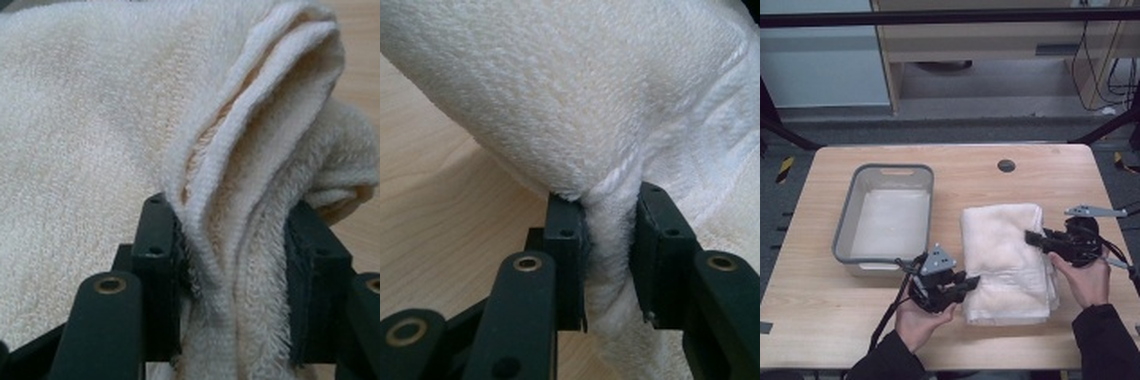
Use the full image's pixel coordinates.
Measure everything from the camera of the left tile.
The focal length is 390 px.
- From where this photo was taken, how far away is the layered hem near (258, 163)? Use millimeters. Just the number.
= 87
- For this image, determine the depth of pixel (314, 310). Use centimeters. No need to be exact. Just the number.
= 8
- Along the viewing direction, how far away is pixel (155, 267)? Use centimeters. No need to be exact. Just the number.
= 7
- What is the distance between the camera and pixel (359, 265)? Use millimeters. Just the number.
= 207
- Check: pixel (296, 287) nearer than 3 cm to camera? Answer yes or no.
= No.
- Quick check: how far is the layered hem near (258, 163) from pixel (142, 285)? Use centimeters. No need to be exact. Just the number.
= 4
